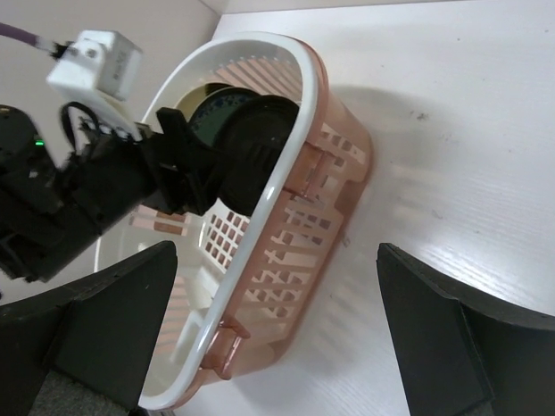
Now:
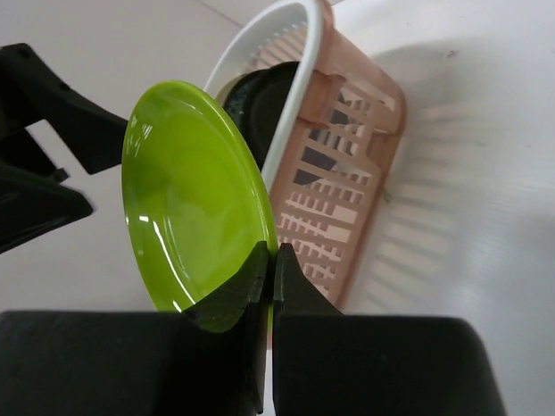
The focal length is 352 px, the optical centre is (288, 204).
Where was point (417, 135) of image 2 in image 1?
[380, 187]
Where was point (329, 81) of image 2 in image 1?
[318, 153]
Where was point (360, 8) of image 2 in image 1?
[335, 27]
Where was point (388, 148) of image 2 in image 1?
[353, 196]
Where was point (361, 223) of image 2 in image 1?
[320, 264]
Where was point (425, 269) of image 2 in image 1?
[374, 318]
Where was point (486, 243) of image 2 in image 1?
hidden
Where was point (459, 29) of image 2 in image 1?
[432, 94]
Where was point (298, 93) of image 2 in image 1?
[287, 162]
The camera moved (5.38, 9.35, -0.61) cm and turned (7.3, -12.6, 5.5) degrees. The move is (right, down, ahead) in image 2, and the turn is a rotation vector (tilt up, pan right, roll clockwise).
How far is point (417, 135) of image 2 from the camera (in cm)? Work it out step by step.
Same point in image 1: (380, 187)
Lens distortion: small
Corrected for the turn = (380, 187) rotated by (-7.3, 12.6, -5.5) degrees = (469, 219)
Shift in y = 219 − 135 = 84 px
Pixels from centre = 219 − 204 = 15 px
Depth = (focal length × move down − pixels from centre × move ahead) ÷ shift = (352 × 9.35 − 15 × (-0.61)) ÷ 84 = (3291.2 − (-9.15)) ÷ 84 = 3300.35 ÷ 84 = 39.3 cm
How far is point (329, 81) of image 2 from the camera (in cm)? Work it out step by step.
Same point in image 1: (318, 153)
Lens distortion: small
Corrected for the turn = (318, 153) rotated by (-7.3, 12.6, -5.5) degrees = (395, 191)
Shift in y = 191 − 81 = 110 px
Pixels from centre = 191 − 204 = -13 px
Depth = (focal length × move down − pixels from centre × move ahead) ÷ shift = (352 × 9.35 − (-13) × (-0.61)) ÷ 110 = (3291.2 − 7.93) ÷ 110 = 3283.27 ÷ 110 = 29.8 cm
